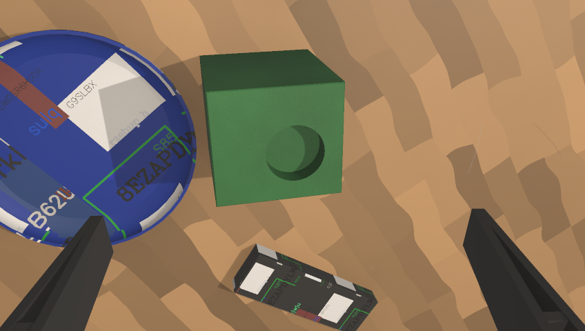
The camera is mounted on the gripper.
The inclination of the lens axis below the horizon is 62 degrees.
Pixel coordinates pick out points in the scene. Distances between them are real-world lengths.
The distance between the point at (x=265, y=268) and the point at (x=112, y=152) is 13.0 cm.
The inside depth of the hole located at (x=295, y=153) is 1.0 cm.
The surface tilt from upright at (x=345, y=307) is 90 degrees.
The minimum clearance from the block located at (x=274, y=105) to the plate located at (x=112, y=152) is 0.7 cm.
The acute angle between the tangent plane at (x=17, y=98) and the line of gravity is 90 degrees.
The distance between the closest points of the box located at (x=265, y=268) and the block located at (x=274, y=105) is 7.7 cm.
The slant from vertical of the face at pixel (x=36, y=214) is 65 degrees.
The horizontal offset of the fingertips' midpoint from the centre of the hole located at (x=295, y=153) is 5.4 cm.
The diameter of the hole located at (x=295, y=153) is 3.0 cm.
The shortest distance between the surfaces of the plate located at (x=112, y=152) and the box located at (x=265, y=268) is 6.8 cm.
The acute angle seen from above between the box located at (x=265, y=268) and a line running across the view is 32 degrees.
